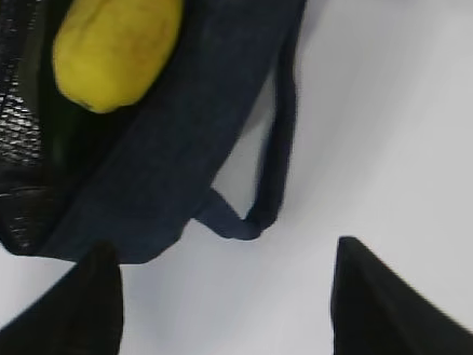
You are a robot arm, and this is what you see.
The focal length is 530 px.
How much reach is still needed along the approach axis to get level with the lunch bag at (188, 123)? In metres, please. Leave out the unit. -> 0.119
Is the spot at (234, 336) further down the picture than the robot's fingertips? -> yes
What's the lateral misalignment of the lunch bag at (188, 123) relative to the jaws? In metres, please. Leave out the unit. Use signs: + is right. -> -0.013
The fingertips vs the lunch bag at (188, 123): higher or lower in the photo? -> lower
